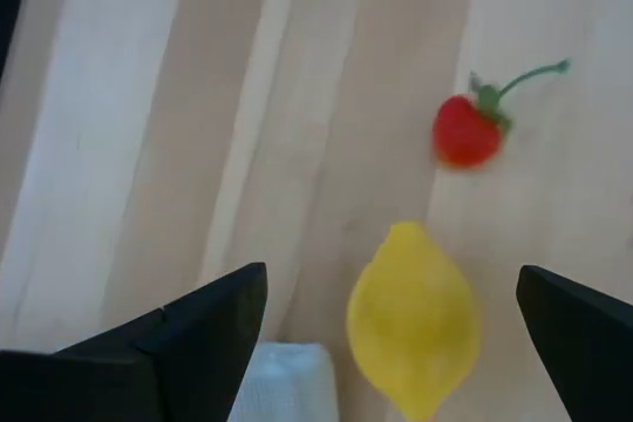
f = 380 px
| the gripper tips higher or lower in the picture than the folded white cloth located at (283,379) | higher |
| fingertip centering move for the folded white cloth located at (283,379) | 0.038 m left, 0.047 m down |
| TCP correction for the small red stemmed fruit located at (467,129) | 0.031 m right, 0.036 m up |
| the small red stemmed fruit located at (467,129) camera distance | 0.147 m |
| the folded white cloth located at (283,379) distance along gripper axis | 0.011 m |
